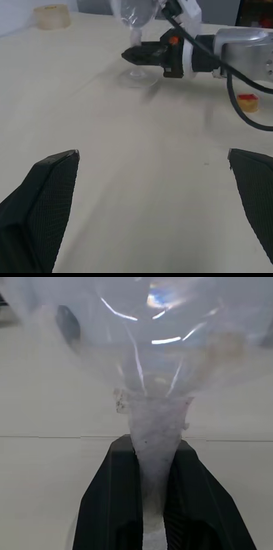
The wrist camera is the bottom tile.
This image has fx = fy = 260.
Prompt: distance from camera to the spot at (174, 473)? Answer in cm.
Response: Looking through the camera, the spot at (174, 473) is about 7.1 centimeters away.

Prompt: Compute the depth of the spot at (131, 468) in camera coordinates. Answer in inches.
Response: From where the picture was taken, the spot at (131, 468) is about 2.6 inches away.

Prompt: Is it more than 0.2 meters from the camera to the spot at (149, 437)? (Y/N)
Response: N

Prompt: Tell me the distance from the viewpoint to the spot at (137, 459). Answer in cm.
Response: The depth of the spot at (137, 459) is 7.2 centimeters.

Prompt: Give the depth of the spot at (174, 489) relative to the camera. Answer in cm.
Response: Seen from the camera, the spot at (174, 489) lies at a depth of 6.8 centimeters.

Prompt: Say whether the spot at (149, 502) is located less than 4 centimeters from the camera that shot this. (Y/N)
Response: N

